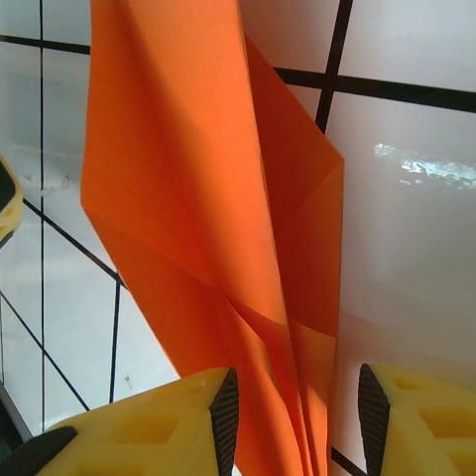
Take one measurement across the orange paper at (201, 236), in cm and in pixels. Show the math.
Physical size ≈ 6.8 cm
Edges: (98, 233), (341, 241)
Apparent size = sqrt((341 - 98)^2 + (241 - 233)^2) = 243 px
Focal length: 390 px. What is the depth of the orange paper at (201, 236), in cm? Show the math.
Distance = focal length * physical size / apparent size = 390 * 6.8 / 243 = 10.9 cm
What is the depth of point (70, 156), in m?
0.208
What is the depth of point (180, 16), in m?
0.092
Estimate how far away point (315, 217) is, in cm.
10.5
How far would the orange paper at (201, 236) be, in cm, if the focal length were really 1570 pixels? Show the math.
Distance = focal length * physical size / apparent size = 1570 * 6.8 / 243 = 43.9 cm
